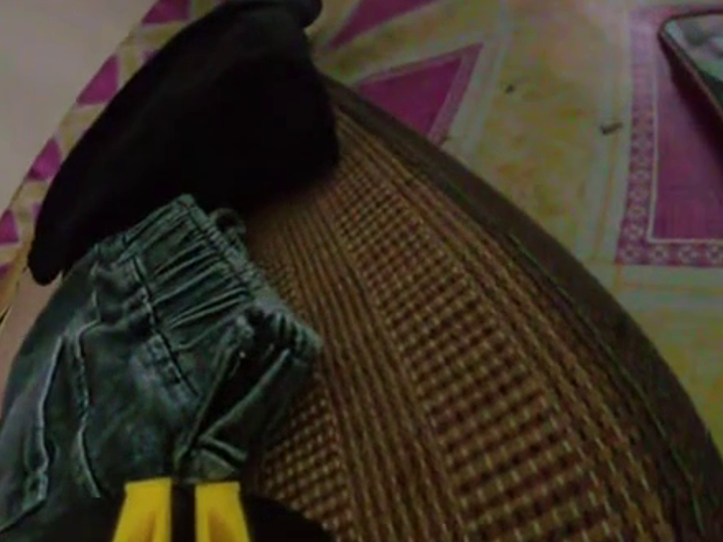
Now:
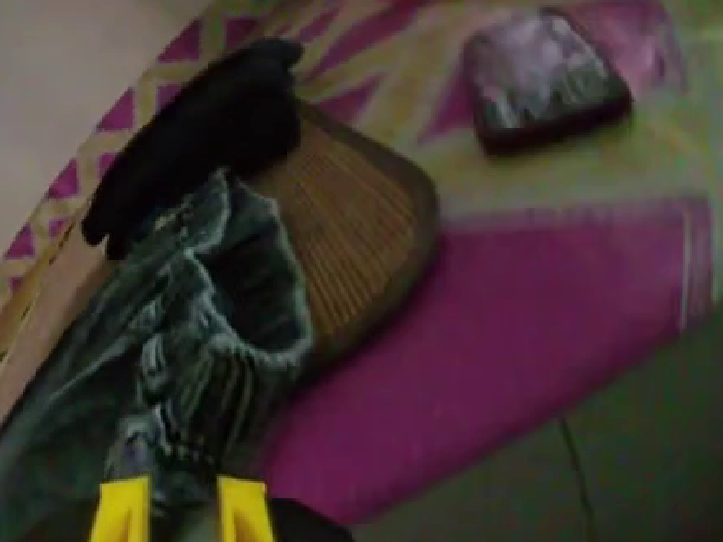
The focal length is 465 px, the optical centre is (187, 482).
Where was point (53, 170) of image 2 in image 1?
[32, 149]
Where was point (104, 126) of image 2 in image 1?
[86, 98]
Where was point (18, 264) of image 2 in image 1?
[2, 251]
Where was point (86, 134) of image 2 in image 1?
[66, 108]
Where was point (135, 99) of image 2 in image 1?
[120, 66]
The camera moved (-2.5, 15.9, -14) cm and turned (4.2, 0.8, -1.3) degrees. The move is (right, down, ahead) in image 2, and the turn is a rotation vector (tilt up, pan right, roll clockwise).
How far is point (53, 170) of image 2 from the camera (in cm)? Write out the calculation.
Match in image 1: (32, 149)
Lens distortion: too large to triangulate
Depth ~ 194.4 cm
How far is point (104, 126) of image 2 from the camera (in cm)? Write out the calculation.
Match in image 1: (86, 98)
Lens distortion: too large to triangulate
Depth ~ 176.0 cm
